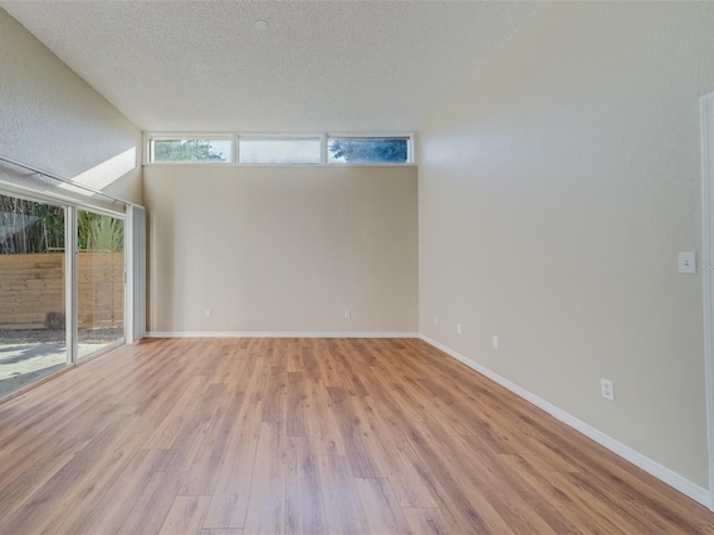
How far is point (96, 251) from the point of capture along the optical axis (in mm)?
3926

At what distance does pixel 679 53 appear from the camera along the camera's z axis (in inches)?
67.6

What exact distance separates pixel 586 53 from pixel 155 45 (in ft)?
11.6

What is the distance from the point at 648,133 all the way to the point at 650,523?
1944 mm

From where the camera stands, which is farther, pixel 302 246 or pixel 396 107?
pixel 302 246

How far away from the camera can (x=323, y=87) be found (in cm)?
372

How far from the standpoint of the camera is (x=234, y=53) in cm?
306

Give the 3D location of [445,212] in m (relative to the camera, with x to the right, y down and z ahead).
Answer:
(1.14, -0.72, 4.27)

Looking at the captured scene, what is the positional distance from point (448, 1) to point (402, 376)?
3325mm

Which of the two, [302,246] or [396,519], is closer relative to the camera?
[396,519]

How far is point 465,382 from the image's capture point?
10.5ft

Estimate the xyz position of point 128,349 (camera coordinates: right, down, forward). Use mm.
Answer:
(-3115, 1117, 4259)

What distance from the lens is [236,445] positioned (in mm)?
1999

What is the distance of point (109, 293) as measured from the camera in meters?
4.25

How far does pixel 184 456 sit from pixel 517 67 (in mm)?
3915

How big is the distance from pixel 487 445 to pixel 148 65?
14.8 ft

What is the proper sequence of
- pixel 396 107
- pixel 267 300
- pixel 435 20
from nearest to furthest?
pixel 435 20, pixel 396 107, pixel 267 300

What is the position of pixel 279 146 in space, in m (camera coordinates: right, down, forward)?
(-1.25, -1.94, 5.11)

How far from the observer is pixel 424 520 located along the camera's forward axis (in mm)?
1442

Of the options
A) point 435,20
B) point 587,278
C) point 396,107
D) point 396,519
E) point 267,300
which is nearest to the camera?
point 396,519

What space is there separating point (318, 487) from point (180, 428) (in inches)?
45.8

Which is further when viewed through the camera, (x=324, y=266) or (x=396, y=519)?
(x=324, y=266)

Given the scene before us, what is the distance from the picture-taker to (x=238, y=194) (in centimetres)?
505
